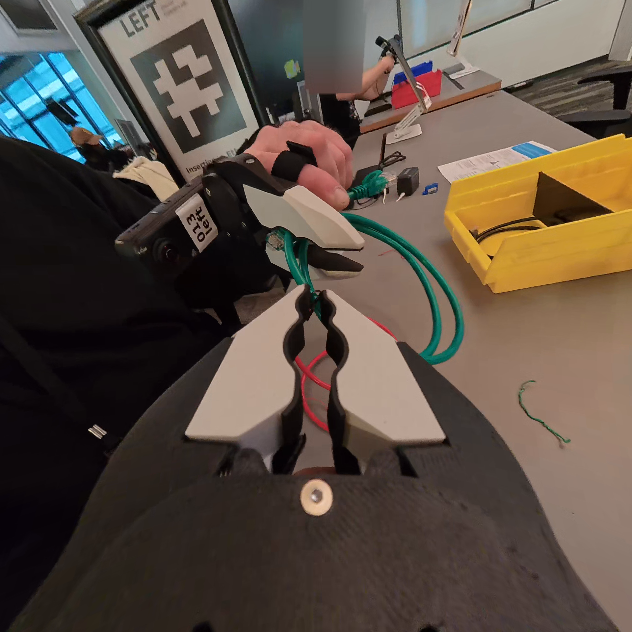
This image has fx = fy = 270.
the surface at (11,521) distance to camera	221 mm.
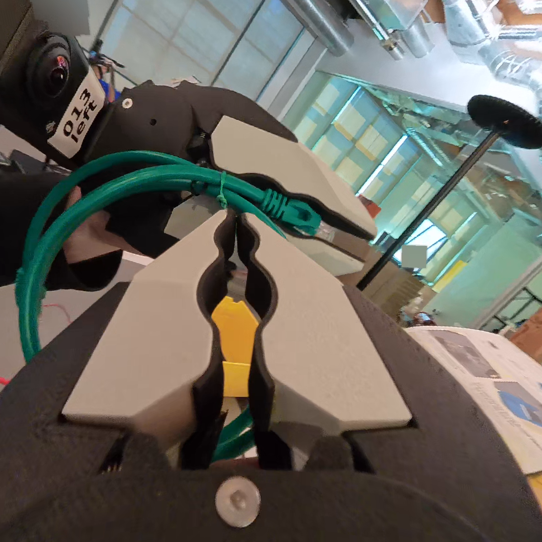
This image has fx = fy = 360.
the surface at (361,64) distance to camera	4575 mm.
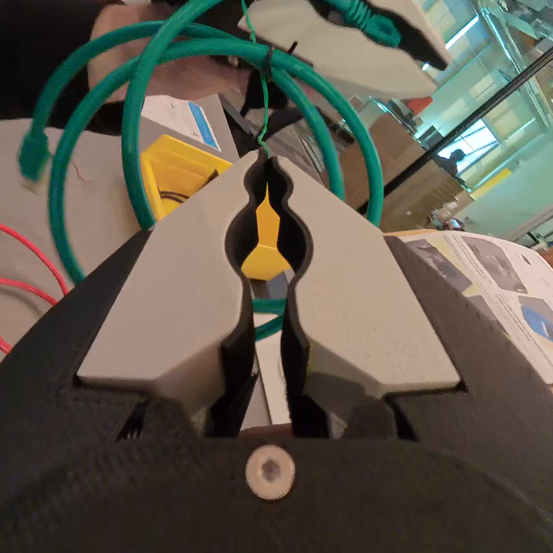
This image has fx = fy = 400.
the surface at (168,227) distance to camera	95 mm.
